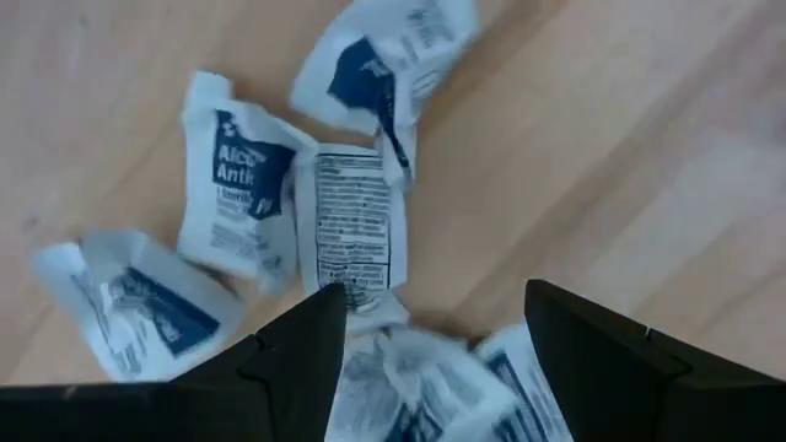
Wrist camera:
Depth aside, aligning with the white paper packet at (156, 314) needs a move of 8 cm left and 0 cm down.
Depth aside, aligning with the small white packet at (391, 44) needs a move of 1 cm left and 6 cm up.
